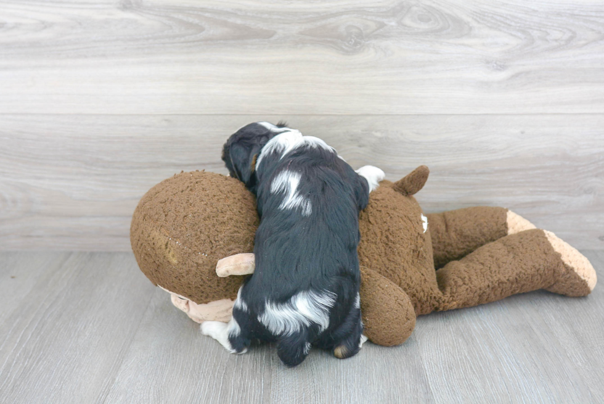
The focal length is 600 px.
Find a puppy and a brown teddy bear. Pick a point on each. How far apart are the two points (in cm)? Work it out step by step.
Puppy: at (297, 244), depth ~ 66.6 cm
Brown teddy bear: at (389, 251), depth ~ 75.9 cm
Difference in the image plane ~ 11.5 cm
Depth difference = 75.9 - 66.6 = 9.3 cm
Total distance = sqrt(difference in the image plane**2 + depth difference**2) = sqrt(11.5**2 + 9.3**2) = 14.8 cm
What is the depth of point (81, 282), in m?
0.893
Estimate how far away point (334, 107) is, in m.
0.863
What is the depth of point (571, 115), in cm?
87.1
